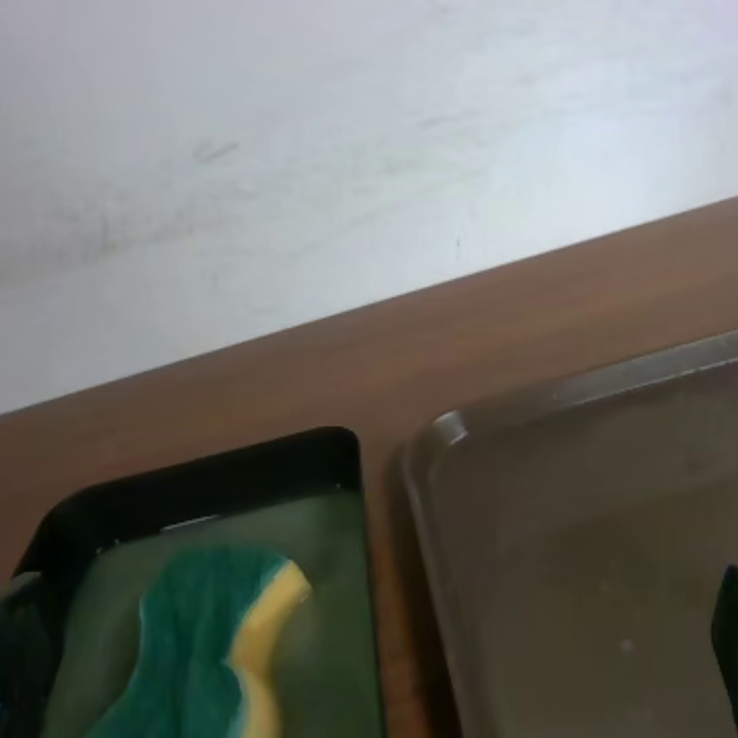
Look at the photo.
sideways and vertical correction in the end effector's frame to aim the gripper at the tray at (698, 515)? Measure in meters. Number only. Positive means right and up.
(0.145, -0.128)
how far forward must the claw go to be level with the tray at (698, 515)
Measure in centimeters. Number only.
18.2
